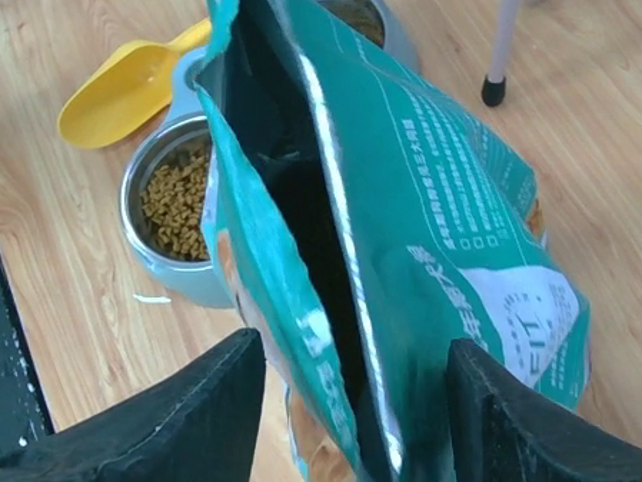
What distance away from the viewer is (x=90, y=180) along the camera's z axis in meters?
0.58

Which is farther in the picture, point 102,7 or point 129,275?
point 102,7

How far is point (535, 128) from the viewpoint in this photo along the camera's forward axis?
1.655 feet

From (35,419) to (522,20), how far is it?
53.4 centimetres

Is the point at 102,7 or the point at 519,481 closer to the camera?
the point at 519,481

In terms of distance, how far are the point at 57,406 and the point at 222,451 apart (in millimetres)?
453

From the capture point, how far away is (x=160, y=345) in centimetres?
50.6

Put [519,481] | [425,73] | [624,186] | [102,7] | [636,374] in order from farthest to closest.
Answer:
[102,7], [425,73], [624,186], [636,374], [519,481]

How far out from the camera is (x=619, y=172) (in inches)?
18.74

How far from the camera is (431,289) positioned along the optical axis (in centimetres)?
16.0

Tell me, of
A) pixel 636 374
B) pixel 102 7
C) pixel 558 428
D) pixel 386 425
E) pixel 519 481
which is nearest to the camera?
pixel 519 481

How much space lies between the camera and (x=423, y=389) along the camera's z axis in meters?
0.14

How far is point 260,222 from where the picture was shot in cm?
12.6

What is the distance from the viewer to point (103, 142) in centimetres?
56.2

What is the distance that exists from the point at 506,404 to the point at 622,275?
0.41 meters

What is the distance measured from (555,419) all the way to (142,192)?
0.47 metres

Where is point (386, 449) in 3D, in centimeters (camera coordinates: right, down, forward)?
(1.3, 4.2, 12.1)

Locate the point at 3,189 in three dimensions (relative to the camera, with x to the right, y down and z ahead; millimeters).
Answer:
(-289, -46, 592)

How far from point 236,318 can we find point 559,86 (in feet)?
1.09

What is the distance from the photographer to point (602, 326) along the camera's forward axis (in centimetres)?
43.7

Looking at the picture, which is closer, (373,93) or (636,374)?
(373,93)

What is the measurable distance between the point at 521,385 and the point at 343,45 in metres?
0.12

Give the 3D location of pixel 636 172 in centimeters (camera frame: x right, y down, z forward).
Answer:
(25.4, -5.5, 47.3)
